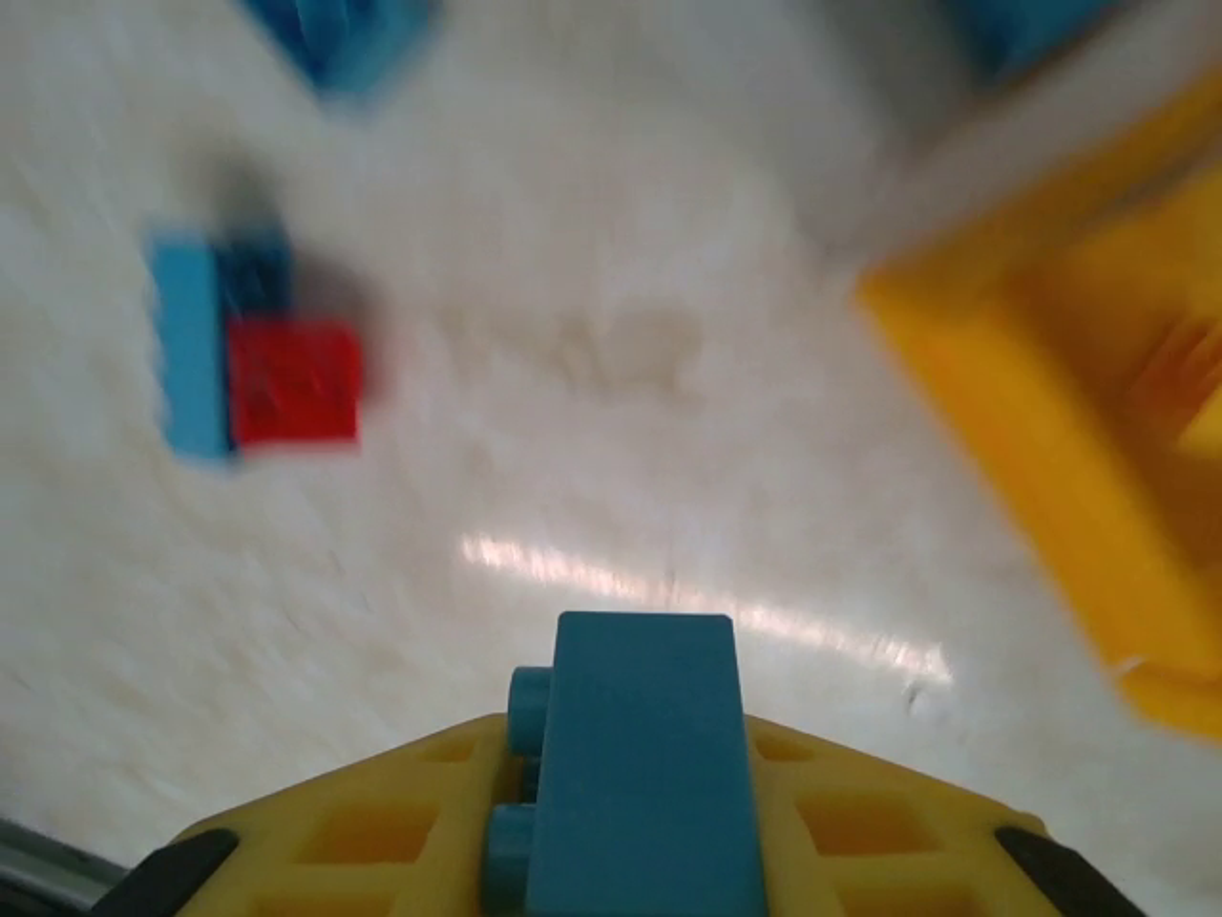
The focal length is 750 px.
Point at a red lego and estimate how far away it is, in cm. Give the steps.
Position in the image: (294, 371)
Endpoints: (230, 383), (360, 379)
Size in pixels = √((360 − 230)² + (383 − 379)²) = 130 px
True size ≈ 3.4 cm
Depth = focal length × true size / size in pixels = 750 × 3.4 / 130 = 19.6 cm
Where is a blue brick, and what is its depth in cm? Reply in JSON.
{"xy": [346, 46], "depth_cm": 17.3}
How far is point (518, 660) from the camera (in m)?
0.243
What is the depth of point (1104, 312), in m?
0.166
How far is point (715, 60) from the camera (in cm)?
17.4
